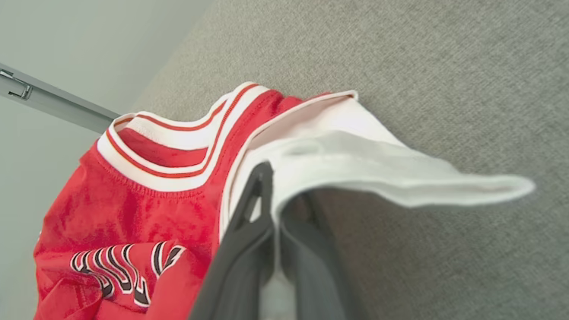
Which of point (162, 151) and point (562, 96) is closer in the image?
point (562, 96)

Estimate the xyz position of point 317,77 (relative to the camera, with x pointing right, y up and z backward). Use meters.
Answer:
(0.018, 0.045, -0.207)

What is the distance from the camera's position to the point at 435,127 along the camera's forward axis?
0.518 ft

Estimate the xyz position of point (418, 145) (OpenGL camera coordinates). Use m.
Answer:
(0.056, 0.006, -0.160)

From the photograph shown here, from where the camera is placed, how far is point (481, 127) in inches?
5.79

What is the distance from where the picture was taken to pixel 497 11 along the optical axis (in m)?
0.155

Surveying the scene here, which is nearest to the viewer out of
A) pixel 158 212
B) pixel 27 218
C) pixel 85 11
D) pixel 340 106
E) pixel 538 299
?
pixel 538 299

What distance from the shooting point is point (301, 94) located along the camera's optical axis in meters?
0.210

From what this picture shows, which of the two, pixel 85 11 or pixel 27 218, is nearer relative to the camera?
pixel 85 11

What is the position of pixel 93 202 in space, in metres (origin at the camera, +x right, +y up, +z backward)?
(-0.133, -0.030, -0.257)

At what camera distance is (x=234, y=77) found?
10.27 inches

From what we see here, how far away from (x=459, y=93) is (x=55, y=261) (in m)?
0.295

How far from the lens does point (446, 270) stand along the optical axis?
14.3cm

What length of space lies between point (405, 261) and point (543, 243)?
1.83 inches

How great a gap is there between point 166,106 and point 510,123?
0.879 feet

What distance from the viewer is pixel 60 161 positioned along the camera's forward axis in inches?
30.61

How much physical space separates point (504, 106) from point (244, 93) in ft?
0.418

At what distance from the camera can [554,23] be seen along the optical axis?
14.0 cm

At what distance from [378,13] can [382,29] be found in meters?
0.011

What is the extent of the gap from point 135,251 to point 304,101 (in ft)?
0.463

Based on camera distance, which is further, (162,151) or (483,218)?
(162,151)

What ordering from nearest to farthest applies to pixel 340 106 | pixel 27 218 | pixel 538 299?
pixel 538 299, pixel 340 106, pixel 27 218

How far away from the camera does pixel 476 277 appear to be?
13.7 centimetres
